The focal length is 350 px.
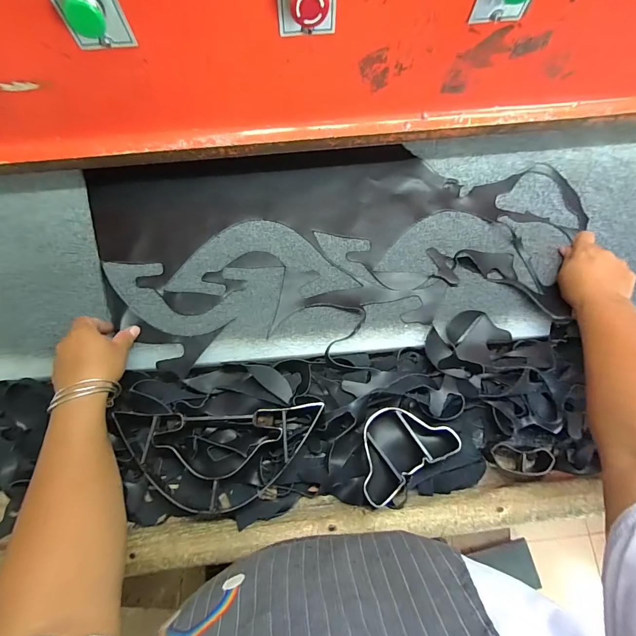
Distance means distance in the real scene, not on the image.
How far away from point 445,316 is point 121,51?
50.8 cm

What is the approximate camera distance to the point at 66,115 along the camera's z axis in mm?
456

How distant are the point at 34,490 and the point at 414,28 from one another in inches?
24.14

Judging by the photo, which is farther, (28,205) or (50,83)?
(28,205)

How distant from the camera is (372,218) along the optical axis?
0.54 metres

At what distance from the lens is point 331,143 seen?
20.41 inches

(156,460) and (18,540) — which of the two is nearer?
(18,540)

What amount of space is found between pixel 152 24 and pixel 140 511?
549 millimetres

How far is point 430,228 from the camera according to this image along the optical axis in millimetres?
545

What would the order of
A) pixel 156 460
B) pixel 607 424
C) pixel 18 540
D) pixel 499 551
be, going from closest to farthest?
1. pixel 18 540
2. pixel 607 424
3. pixel 156 460
4. pixel 499 551

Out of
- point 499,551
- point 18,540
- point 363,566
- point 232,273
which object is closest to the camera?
point 363,566

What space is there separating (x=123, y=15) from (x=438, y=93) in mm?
383

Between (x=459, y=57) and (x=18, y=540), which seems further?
(x=459, y=57)

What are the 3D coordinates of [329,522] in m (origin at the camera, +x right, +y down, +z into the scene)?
(0.013, 0.240, 0.412)

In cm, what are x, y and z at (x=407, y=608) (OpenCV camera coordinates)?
(5.6, 18.3, 22.2)

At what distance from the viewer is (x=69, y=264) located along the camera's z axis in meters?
0.51

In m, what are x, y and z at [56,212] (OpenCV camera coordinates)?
(-0.397, -0.160, 0.534)

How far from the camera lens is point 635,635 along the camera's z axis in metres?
0.21

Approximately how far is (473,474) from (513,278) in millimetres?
282

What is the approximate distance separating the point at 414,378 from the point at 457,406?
6.4 centimetres

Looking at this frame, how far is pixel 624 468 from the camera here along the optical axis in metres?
0.32

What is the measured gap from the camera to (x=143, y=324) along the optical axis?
0.49 m

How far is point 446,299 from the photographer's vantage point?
510 mm
